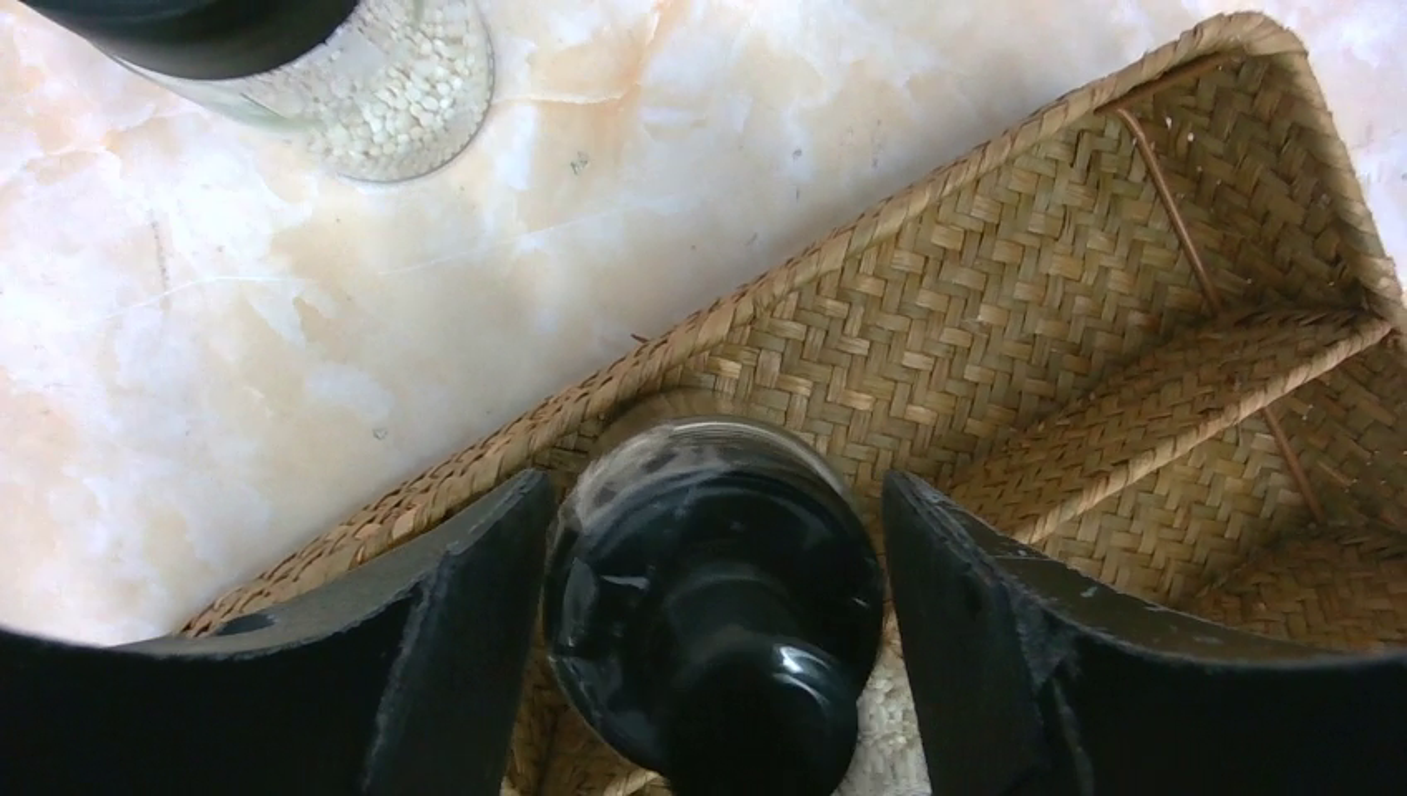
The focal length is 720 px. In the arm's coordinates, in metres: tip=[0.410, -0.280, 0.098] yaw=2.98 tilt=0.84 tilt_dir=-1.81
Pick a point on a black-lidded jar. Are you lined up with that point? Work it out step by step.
Black-lidded jar: pixel (715, 596)
Where the gripper would land if it went straight down: (715, 491)
Gap right in the picture ~ -0.004 m
Gap up in the picture ~ -0.005 m
Picture right, in the arm's axes = (cos(yaw), sin(yaw)) = (cos(2.98), sin(2.98)) = (-0.987, 0.161)
Picture up, in the arm's axes = (-sin(yaw), cos(yaw)) = (-0.161, -0.987)
Move = gap right * picture right + gap up * picture up = -0.004 * (-0.987, 0.161) + (-0.005) * (-0.161, -0.987) = (0.005, 0.004) m
Goal = tip + move = (0.410, -0.280) + (0.005, 0.004) = (0.415, -0.276) m
Distance to move = sqrt(0.005**2 + 0.004**2) = 0.006 m
Lined up (within 0.02 m)? 0.006 < 0.02, so yes
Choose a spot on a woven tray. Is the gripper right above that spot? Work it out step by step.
Woven tray: pixel (1082, 332)
Where the gripper would land if it went straight down: (715, 491)
Gap right in the picture ~ 0.126 m
Gap up in the picture ~ 0.039 m
Picture right, in the arm's axes = (cos(yaw), sin(yaw)) = (cos(2.98), sin(2.98)) = (-0.987, 0.161)
Picture up, in the arm's axes = (-sin(yaw), cos(yaw)) = (-0.161, -0.987)
Move = gap right * picture right + gap up * picture up = 0.126 * (-0.987, 0.161) + 0.039 * (-0.161, -0.987) = (-0.131, -0.018) m
Goal = tip + move = (0.410, -0.280) + (-0.131, -0.018) = (0.279, -0.298) m
Distance to move = sqrt((-0.131)**2 + (-0.018)**2) = 0.132 m
Lined up (within 0.02 m)? 0.132 >= 0.02, so no
